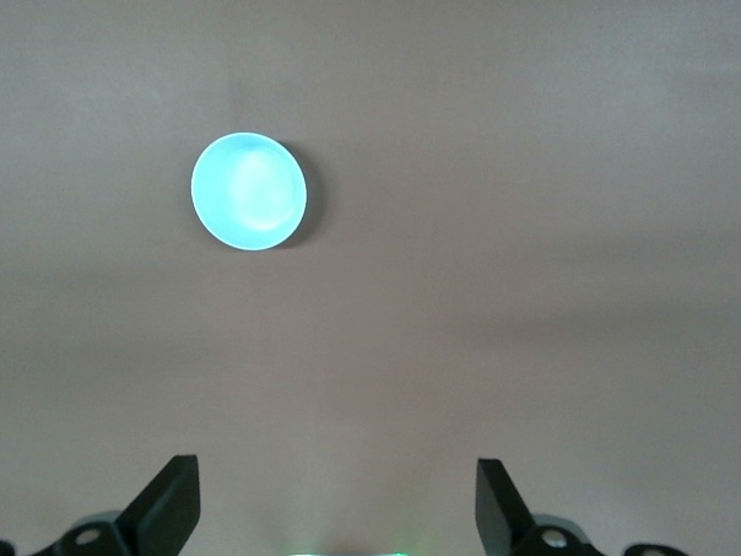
Query: What is the fingertip distance to the blue bowl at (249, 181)? In inches, please.
Result: 16.9
